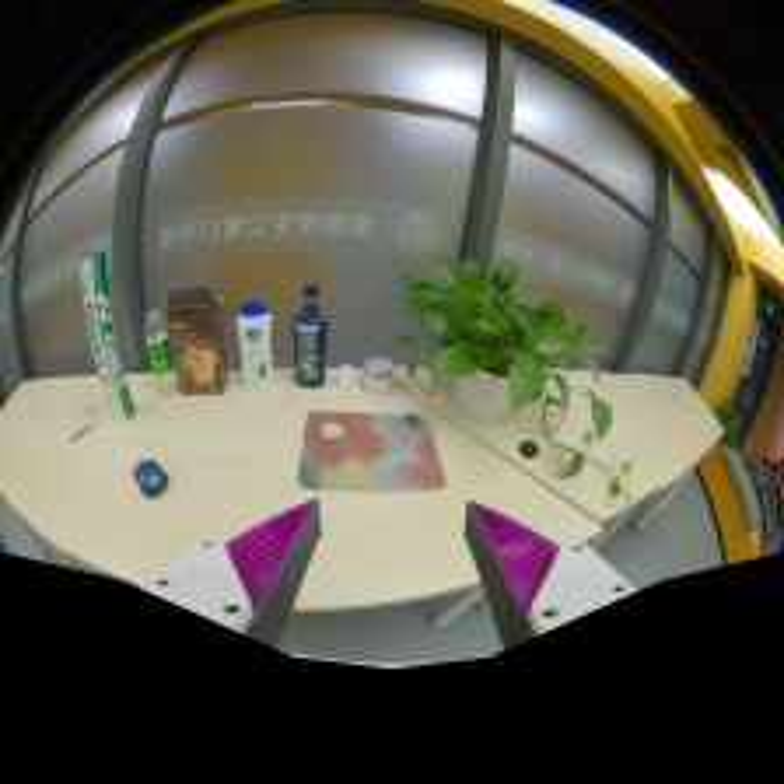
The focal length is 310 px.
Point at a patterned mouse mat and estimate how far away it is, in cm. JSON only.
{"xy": [372, 446], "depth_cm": 57.6}
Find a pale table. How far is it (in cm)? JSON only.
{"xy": [246, 474], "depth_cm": 46.7}
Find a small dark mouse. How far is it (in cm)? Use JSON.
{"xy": [152, 474], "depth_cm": 37.3}
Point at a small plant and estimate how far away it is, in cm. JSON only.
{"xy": [600, 414], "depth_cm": 47.5}
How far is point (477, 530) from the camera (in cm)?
12.6
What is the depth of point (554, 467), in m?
0.584
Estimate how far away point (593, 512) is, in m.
0.476
